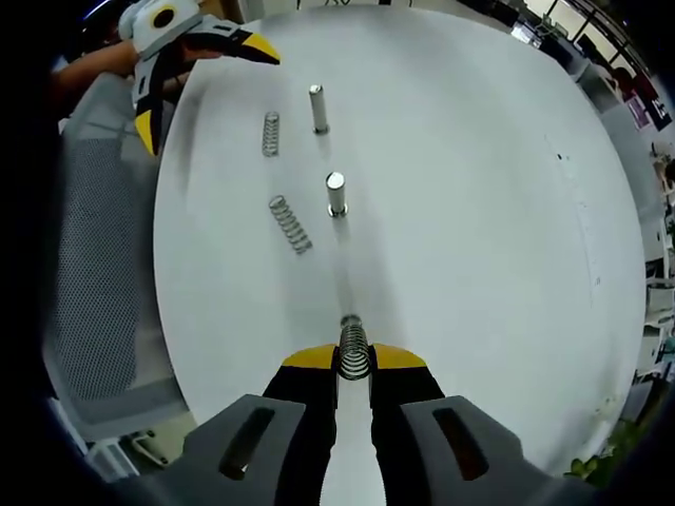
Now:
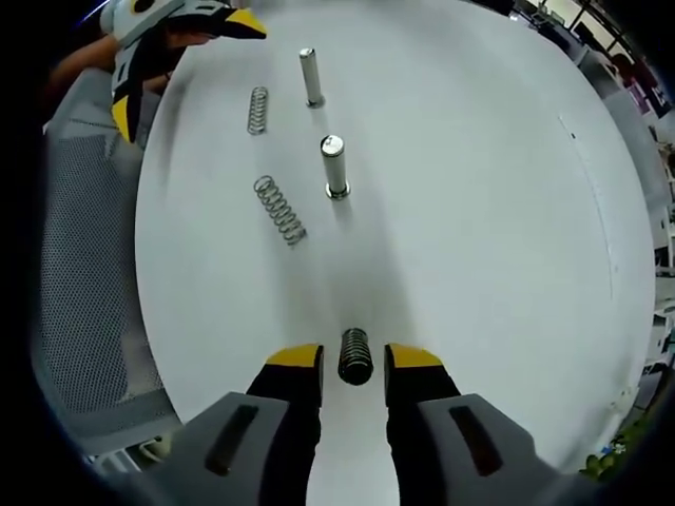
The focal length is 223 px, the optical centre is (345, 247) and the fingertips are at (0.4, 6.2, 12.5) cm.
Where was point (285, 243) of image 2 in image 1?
[294, 252]
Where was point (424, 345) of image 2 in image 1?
[409, 347]
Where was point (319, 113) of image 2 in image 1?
[324, 139]
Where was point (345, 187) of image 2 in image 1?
[344, 208]
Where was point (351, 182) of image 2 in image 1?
[349, 204]
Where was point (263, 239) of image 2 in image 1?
[273, 248]
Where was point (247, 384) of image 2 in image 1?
[262, 386]
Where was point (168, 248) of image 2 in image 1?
[186, 250]
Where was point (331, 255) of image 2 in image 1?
[332, 264]
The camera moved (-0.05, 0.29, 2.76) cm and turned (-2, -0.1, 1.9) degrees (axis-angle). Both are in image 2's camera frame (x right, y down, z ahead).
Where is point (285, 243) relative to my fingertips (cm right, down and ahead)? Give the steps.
Same point in image 1: (294, 252)
Lens distortion: small
With the camera's turn undone = (294, 252) rotated by (2, 0.1, -1.9) degrees = (294, 246)
Parallax in x = 294 − 285 = 9 px, too small to triangulate
Estimated depth ≈ 14.9 cm
Right of the camera = (x − centre x) × depth ÷ focal length = (285 − 345) × 14.9 ÷ 223 = -4.0 cm
Down from the camera = (y − centre y) × depth ÷ focal length = (243 − 247) × 14.9 ÷ 223 = -0.3 cm
Offset = (right, down, depth) − fingertips = (-4.0, -0.3, 14.9) − (0.4, 6.2, 12.5) = (-4.4, -6.5, 2.4) cm
If I closed now, would that point be between the fingertips? no
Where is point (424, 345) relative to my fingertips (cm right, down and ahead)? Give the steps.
Same point in image 1: (409, 347)
Lens distortion: too large to triangulate
Estimated depth ≈ 13.7 cm
Right of the camera ≈ 5.4 cm
Down from the camera ≈ 6.8 cm
Offset = (right, down, depth) − fingertips = (5.4, 6.8, 13.7) − (0.4, 6.2, 12.5) = (5.0, 0.6, 1.2) cm
If I closed now, would that point be between the fingertips? no
